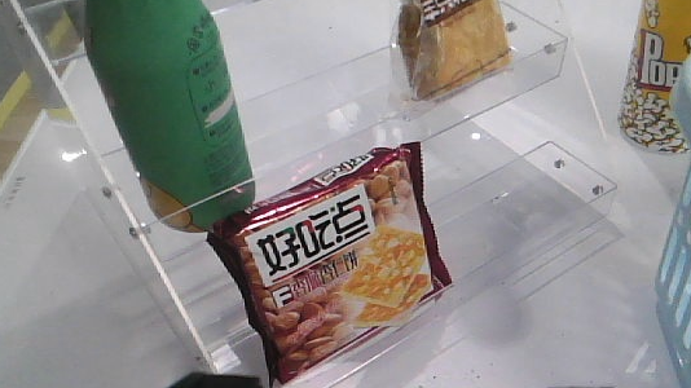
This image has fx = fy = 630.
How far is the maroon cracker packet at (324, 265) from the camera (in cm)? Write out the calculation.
Physical size ≈ 13.5 cm
Edge pixels: (245, 304), (428, 216)
Apparent size = √((428 − 245)² + (304 − 216)²) = 203 px
Distance from the camera = focal length × physical size ÷ apparent size = 630 × 13.5 ÷ 203 = 41.9 cm
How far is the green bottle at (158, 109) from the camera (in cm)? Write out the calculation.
Physical size ≈ 6.2 cm
Edge pixels: (115, 120), (232, 92)
Apparent size = √((232 − 115)² + (120 − 92)²) = 120 px
Distance from the camera = focal length × physical size ÷ apparent size = 630 × 6.2 ÷ 120 = 32.5 cm
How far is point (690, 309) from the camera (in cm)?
40.9
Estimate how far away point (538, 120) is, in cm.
63.7
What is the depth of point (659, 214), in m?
0.546
